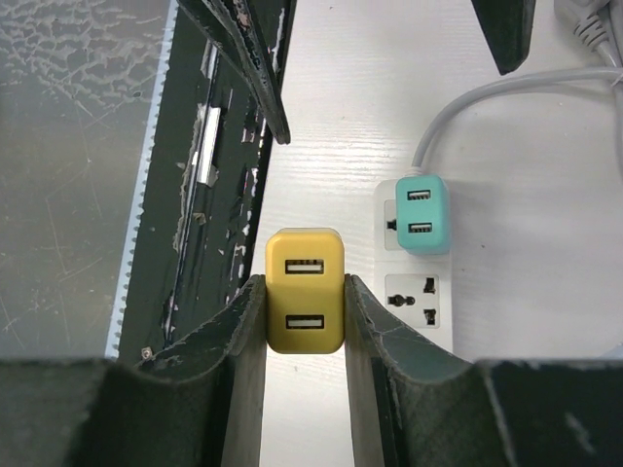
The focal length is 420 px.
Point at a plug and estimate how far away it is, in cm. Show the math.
Location: (422, 204)
Opposite edges: (421, 175), (424, 254)
Apparent size = √((424 − 421)² + (254 − 175)²) = 79 px
Actual size ≈ 4.3 cm
Depth = focal length × actual size ÷ apparent size = 420 × 4.3 ÷ 79 = 22.9 cm
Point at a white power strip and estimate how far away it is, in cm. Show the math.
Location: (411, 284)
Opposite edges: (375, 265), (451, 265)
Apparent size = 451 − 375 = 76 px
Actual size ≈ 4.8 cm
Depth = focal length × actual size ÷ apparent size = 420 × 4.8 ÷ 76 = 26.5 cm
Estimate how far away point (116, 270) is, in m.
0.389
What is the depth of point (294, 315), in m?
0.136
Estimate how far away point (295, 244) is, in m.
0.135
